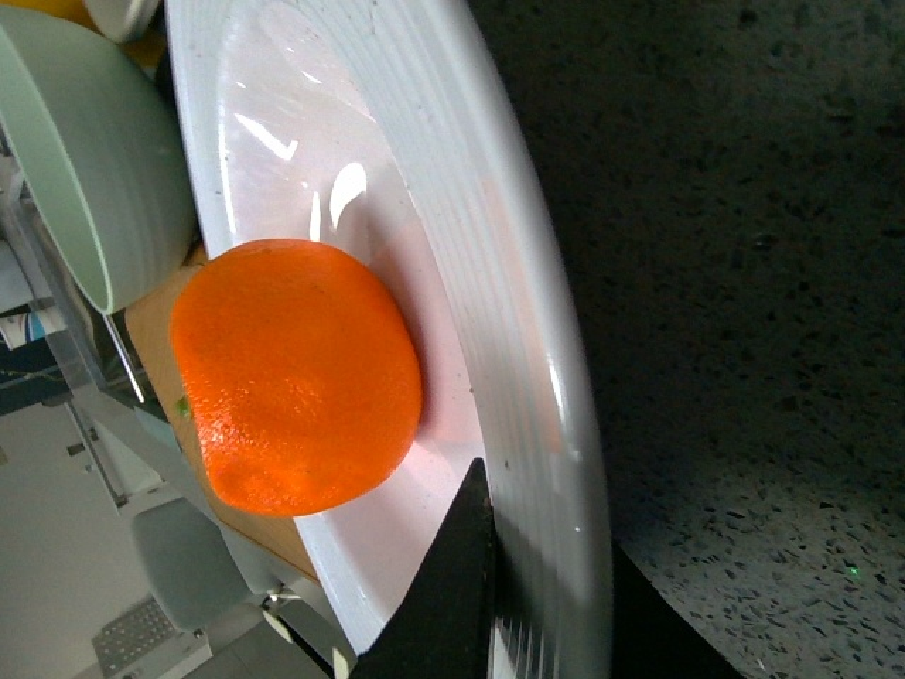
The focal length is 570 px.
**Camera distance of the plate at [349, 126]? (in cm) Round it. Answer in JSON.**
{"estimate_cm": 14}

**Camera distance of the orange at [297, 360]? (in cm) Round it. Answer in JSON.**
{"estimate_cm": 13}

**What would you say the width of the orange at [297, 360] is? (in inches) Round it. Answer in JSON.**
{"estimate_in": 2}

